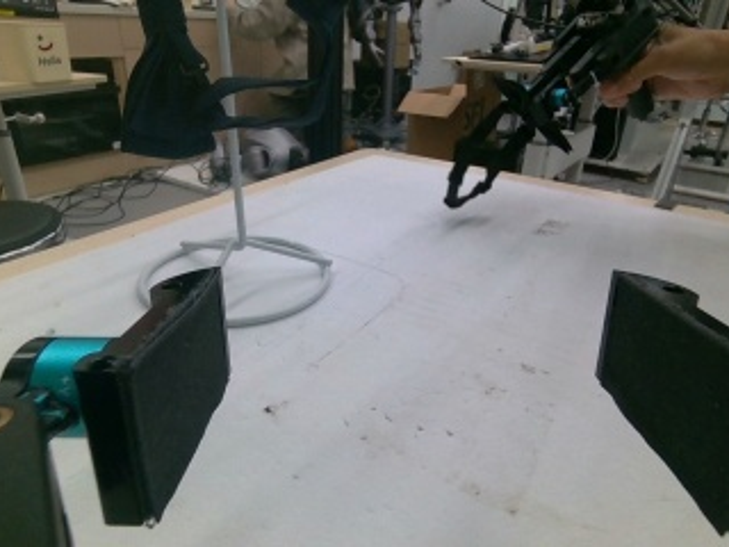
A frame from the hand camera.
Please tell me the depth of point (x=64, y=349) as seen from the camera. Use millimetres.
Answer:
About 76 millimetres.
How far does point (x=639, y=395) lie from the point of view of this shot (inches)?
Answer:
About 3.5 inches.
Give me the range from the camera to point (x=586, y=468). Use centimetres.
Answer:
About 22.0 centimetres.
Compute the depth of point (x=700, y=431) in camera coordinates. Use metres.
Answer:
About 0.072 metres.
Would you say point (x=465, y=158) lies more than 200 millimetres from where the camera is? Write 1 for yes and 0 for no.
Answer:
1
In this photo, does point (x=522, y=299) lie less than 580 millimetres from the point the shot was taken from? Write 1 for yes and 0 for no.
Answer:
1
